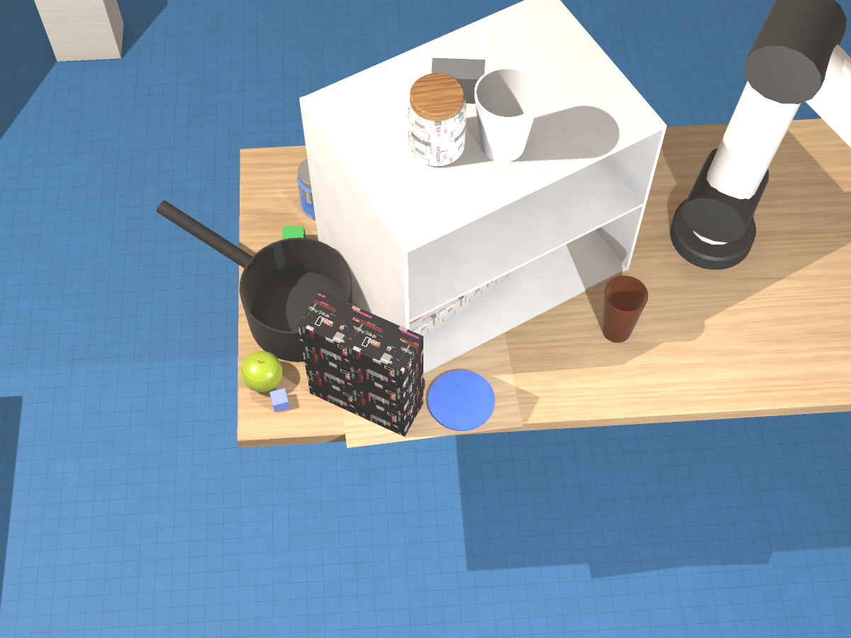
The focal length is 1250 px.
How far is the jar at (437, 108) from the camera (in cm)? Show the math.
Actual span ≈ 12.2 cm
Edges: (437, 73), (437, 165)
Span in pixels = 165 - 73 = 92 px
Distance from the camera = focal length · actual span / span in pixels = 1250 · 12.2 / 92 = 165.8 cm
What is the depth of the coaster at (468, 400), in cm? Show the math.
Actual span ≈ 10.0 cm
Edges: (428, 400), (494, 400)
Span in pixels = 494 - 428 = 66 px
Distance from the camera = focal length · actual span / span in pixels = 1250 · 10.0 / 66 = 189.4 cm
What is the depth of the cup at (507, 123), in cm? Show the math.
Actual span ≈ 12.4 cm
Edges: (507, 67), (507, 161)
Span in pixels = 161 - 67 = 94 px
Distance from the camera = focal length · actual span / span in pixels = 1250 · 12.4 / 94 = 164.9 cm
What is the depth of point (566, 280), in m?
1.992
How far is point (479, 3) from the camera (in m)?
3.154
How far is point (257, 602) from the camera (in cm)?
238.3
